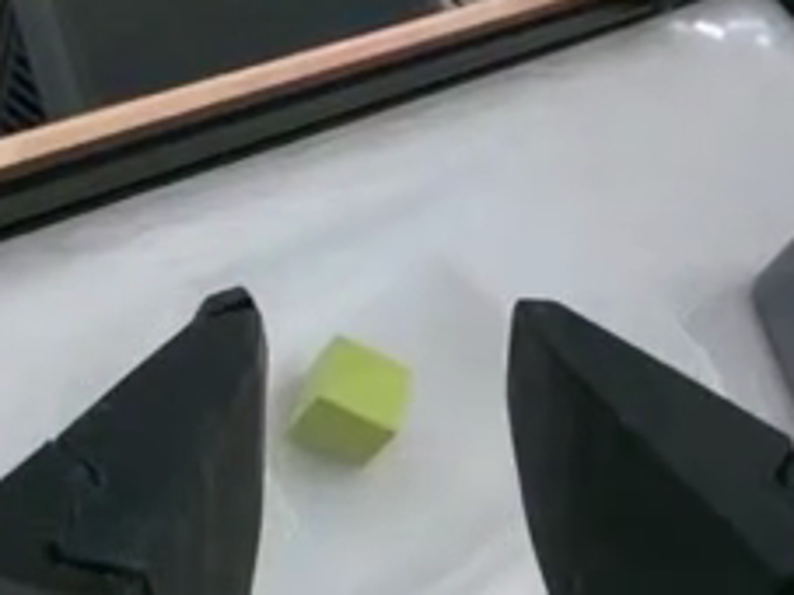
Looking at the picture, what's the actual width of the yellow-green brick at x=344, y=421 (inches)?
1.4 inches or so.
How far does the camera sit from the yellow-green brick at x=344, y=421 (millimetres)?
Roughly 393 millimetres.
